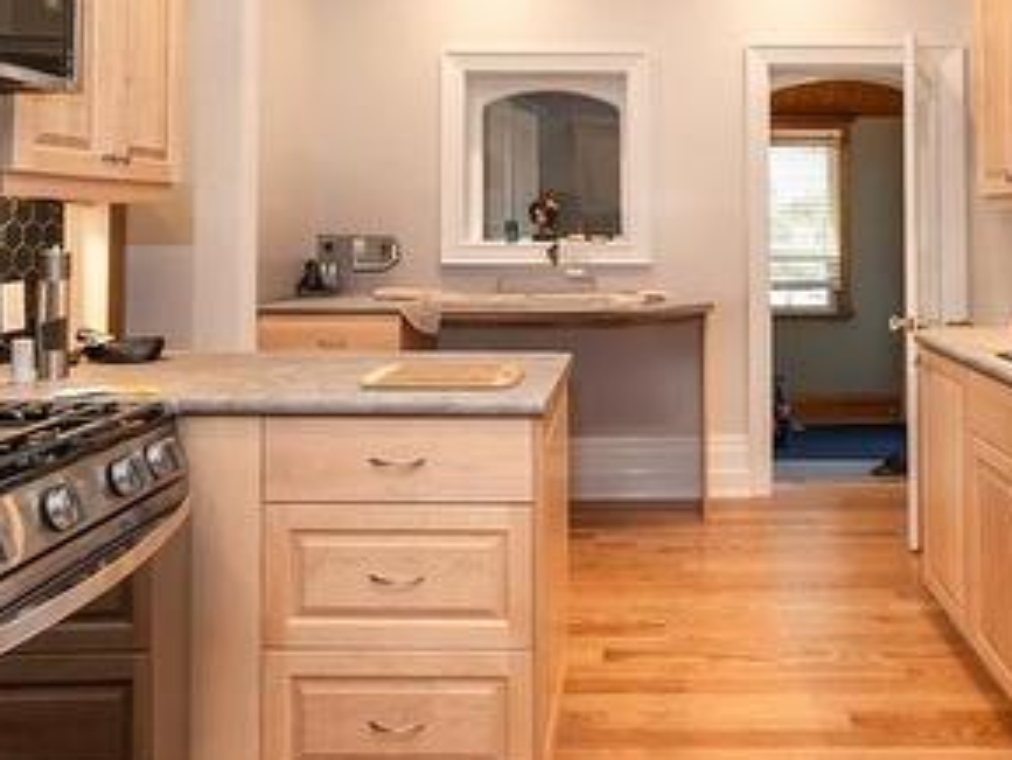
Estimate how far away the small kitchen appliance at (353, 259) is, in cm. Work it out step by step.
Opposite edges: (315, 256), (401, 256)
Actual size ≈ 40.0 cm
Size in pixels = 401 - 315 = 86 px
Focal length ≈ 1060 px
Depth = focal length × actual size / size in pixels = 1060 × 40.0 / 86 = 493.0 cm
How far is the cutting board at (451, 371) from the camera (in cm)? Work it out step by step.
Opposite edges: (366, 374), (522, 374)
Actual size ≈ 33.8 cm
Size in pixels = 522 - 366 = 156 px
Depth = focal length × actual size / size in pixels = 1060 × 33.8 / 156 = 229.7 cm
